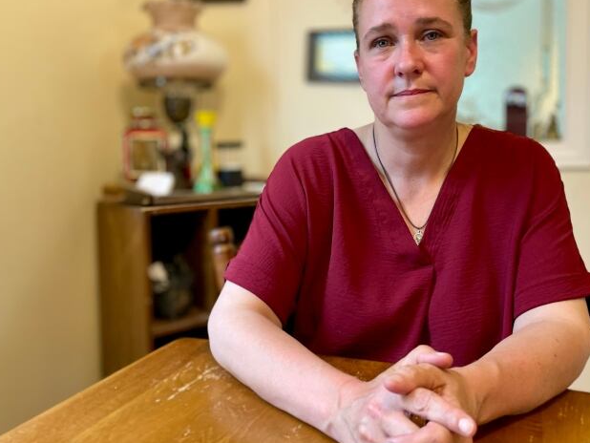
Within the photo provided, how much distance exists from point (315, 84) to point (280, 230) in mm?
1374

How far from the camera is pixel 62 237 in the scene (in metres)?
2.04

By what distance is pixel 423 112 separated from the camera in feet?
3.32

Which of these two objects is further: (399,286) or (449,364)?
(399,286)

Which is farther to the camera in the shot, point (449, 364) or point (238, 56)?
point (238, 56)

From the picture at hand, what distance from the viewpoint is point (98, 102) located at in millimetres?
2181

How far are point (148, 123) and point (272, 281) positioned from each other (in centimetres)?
131

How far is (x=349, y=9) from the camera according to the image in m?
2.26

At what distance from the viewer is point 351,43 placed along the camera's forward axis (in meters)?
2.26

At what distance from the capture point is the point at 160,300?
2.04 metres

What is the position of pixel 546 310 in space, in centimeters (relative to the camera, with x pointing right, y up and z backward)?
(39, -14, -96)

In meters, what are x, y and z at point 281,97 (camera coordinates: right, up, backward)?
(-0.05, 0.48, -2.40)

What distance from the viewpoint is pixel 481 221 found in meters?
1.07

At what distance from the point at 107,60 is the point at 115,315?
0.89 metres

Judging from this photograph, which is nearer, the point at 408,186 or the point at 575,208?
the point at 408,186

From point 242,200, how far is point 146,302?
1.46 ft

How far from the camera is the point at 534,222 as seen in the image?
3.44ft

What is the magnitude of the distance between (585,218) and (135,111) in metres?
1.59

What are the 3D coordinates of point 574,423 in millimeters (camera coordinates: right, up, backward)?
(351, -253, -792)

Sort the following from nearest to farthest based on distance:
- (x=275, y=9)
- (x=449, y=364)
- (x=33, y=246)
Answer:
1. (x=449, y=364)
2. (x=33, y=246)
3. (x=275, y=9)

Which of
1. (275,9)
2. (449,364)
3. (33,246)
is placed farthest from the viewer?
(275,9)

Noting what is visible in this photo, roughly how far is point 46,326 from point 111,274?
25 cm

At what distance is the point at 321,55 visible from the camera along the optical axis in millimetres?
2307
